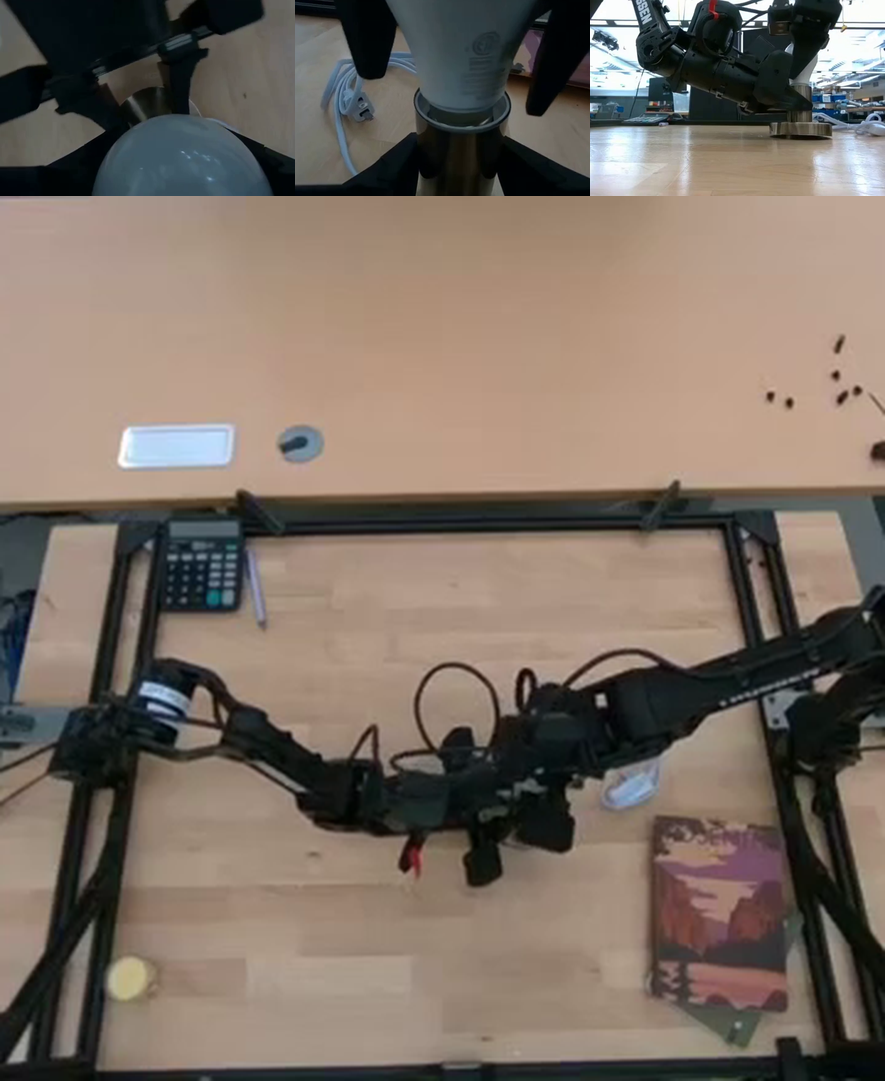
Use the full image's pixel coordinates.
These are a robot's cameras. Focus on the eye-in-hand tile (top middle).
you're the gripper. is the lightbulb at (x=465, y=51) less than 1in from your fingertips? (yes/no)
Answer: no
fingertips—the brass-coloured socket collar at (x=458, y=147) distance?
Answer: The brass-coloured socket collar at (x=458, y=147) lies roughly 4cm from the fingertips.
